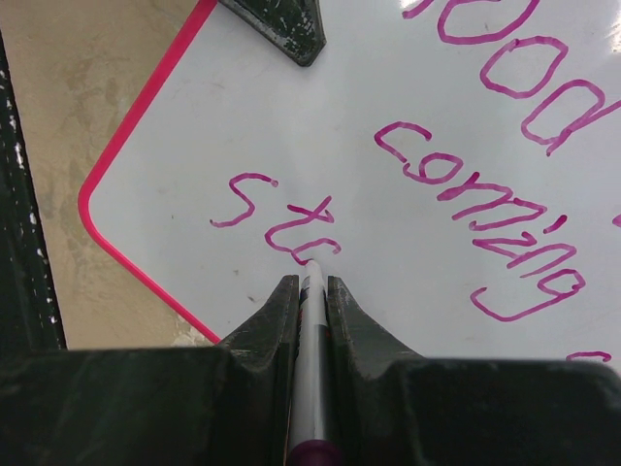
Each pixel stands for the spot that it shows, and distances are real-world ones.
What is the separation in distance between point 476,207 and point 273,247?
0.093m

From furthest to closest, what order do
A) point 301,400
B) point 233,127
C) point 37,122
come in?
point 37,122
point 233,127
point 301,400

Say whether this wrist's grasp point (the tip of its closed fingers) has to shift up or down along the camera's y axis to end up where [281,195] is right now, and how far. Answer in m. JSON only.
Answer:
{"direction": "up", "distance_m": 0.037}

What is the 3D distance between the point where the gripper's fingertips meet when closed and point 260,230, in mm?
48

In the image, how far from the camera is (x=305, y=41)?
13.6 centimetres

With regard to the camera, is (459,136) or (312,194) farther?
(312,194)

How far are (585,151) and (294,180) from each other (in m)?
0.112

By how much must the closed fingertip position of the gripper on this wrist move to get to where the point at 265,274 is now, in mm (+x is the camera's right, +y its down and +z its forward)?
(-25, 0, 45)

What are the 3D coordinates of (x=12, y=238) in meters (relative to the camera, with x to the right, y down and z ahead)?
(-0.211, -0.001, 0.260)

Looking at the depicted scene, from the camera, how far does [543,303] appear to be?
167 mm

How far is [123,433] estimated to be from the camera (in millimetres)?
30

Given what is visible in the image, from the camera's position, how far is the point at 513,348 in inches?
7.09

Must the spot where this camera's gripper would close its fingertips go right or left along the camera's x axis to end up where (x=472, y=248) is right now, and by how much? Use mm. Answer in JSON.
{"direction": "right", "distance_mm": 67}

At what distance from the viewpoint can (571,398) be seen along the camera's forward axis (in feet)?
0.111

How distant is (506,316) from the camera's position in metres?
0.174

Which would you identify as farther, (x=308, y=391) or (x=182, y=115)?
(x=182, y=115)

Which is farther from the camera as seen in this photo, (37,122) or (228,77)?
(37,122)

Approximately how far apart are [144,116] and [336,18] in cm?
9.4

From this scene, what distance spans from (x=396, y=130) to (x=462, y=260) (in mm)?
63

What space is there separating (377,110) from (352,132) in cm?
1.3

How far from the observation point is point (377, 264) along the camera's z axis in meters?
0.176

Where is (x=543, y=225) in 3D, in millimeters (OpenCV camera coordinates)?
(91, -5, 152)

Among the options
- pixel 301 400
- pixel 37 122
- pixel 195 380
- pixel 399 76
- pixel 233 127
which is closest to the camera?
pixel 195 380

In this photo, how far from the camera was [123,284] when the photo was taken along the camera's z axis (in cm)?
26.5

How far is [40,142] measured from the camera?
26.5 cm

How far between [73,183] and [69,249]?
0.046 m

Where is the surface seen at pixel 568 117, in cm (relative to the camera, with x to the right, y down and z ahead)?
(8.9, -4.3, 13.5)
